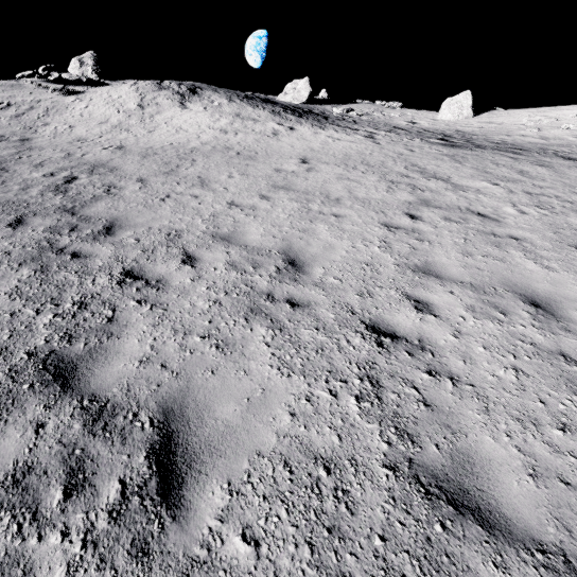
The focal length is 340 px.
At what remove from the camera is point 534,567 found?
255cm

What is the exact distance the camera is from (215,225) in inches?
309

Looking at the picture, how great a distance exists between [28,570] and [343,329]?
12.4ft

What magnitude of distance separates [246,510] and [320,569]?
0.67 metres

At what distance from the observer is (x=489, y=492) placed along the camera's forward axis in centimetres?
299

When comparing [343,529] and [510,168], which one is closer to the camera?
[343,529]

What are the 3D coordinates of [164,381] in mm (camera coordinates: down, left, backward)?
(1028, 1378, -3796)

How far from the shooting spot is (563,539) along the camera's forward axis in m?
2.73

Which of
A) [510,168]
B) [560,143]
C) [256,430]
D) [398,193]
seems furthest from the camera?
[560,143]

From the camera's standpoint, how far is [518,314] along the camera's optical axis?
530 cm

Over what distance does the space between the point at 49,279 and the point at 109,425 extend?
3324 millimetres

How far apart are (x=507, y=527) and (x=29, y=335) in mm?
5381

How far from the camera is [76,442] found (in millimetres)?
3116

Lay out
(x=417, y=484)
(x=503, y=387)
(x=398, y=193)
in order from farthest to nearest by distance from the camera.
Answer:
(x=398, y=193) > (x=503, y=387) > (x=417, y=484)

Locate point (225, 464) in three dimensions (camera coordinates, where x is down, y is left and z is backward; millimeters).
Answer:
(1552, 562, -3046)

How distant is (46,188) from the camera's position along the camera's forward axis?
9.45 meters

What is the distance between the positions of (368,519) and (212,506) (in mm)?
1243

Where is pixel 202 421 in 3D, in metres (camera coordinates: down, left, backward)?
(1.31, 0.86, -3.39)

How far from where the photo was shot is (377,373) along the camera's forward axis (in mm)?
4114

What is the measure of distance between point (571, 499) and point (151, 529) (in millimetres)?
3494

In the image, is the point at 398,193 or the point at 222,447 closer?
the point at 222,447

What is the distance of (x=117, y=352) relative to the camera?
4.12 metres

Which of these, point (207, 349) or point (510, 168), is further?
point (510, 168)
